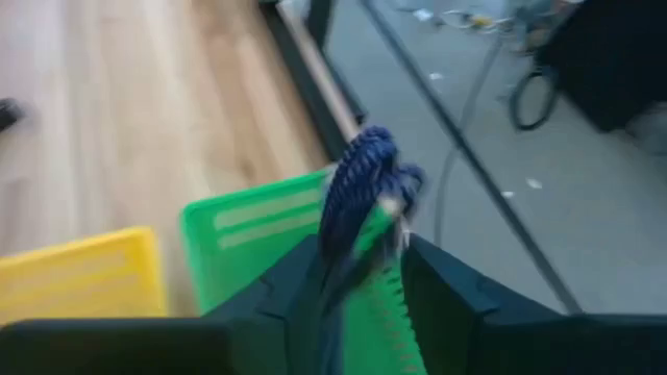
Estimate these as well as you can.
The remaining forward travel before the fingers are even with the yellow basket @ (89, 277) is 2.2 inches.
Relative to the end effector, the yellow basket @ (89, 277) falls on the left.
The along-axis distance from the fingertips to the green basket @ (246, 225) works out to 3.8 inches.
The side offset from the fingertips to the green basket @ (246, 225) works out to 2.5 inches left.
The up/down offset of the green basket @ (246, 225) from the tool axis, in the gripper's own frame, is 1.6 inches down.
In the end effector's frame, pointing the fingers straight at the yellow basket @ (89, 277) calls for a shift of 5.6 inches left and 2.1 inches down.
